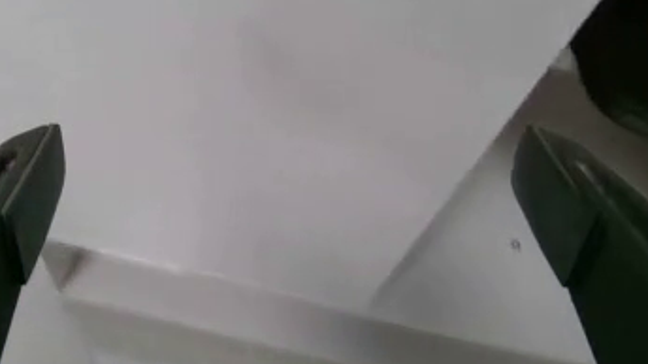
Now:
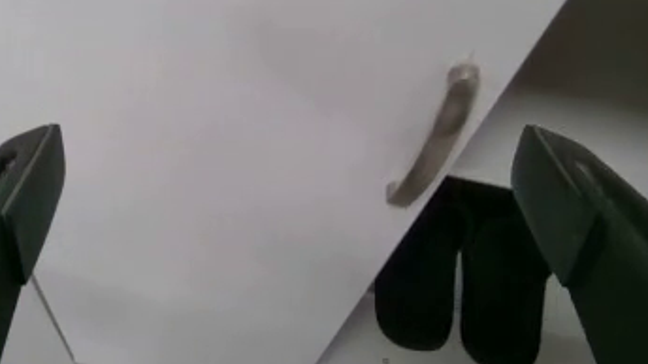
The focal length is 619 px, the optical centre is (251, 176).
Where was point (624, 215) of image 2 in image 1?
on the gripper
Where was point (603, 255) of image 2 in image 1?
on the gripper
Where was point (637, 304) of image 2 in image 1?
on the gripper
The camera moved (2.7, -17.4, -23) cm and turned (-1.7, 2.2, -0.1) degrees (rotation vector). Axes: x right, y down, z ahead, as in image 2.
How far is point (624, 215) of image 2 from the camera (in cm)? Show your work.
Match in image 1: it moves with the camera, so can't triangulate
Depth by eye: about 9.3 cm
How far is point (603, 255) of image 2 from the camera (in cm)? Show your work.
Match in image 1: it moves with the camera, so can't triangulate
Depth by eye: about 9.4 cm
